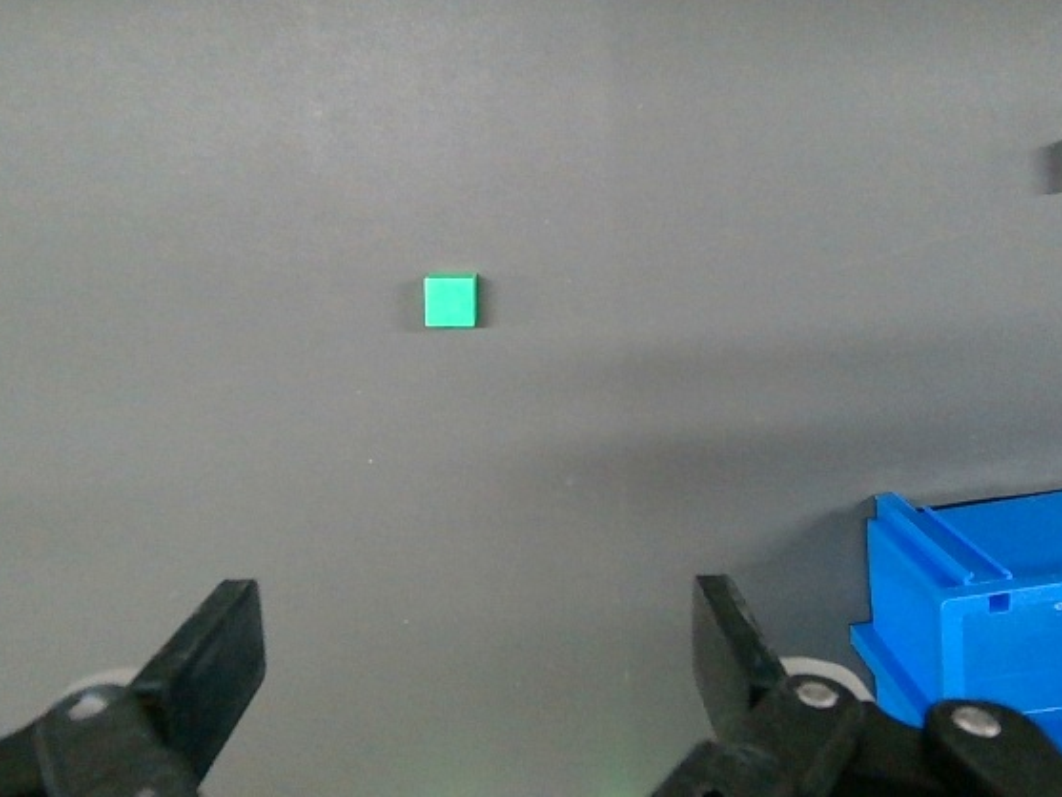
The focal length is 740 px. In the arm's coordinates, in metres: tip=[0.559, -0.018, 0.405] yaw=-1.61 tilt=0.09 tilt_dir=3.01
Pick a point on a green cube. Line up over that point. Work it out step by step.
Green cube: pixel (450, 292)
Where the gripper would land: (517, 332)
Gap right in the picture: about -0.046 m
Gap up in the picture: about 0.035 m
Picture right, in the arm's axes = (cos(yaw), sin(yaw)) = (cos(-1.61), sin(-1.61)) = (-0.039, -0.999)
Picture up, in the arm's axes = (-sin(yaw), cos(yaw)) = (0.999, -0.039)
Move = gap right * picture right + gap up * picture up = -0.046 * (-0.039, -0.999) + 0.035 * (0.999, -0.039) = (0.037, 0.045) m
Goal = tip + move = (0.559, -0.018) + (0.037, 0.045) = (0.596, 0.027) m
Distance to move = sqrt(0.037^2 + 0.045^2) = 0.058 m
Lined up before the move (within 0.02 m)? 0.058 >= 0.02, so no
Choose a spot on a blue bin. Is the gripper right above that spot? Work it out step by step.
Blue bin: pixel (1001, 597)
Where the gripper would land: (517, 332)
Gap right in the picture: about 0.295 m
Gap up in the picture: about -0.146 m
Picture right, in the arm's axes = (cos(yaw), sin(yaw)) = (cos(-1.61), sin(-1.61)) = (-0.039, -0.999)
Picture up, in the arm's axes = (-sin(yaw), cos(yaw)) = (0.999, -0.039)
Move = gap right * picture right + gap up * picture up = 0.295 * (-0.039, -0.999) + (-0.146) * (0.999, -0.039) = (-0.157, -0.289) m
Goal = tip + move = (0.559, -0.018) + (-0.157, -0.289) = (0.402, -0.307) m
Distance to move = sqrt((-0.157)^2 + (-0.289)^2) = 0.329 m
Lined up (within 0.02 m)? 0.329 >= 0.02, so no
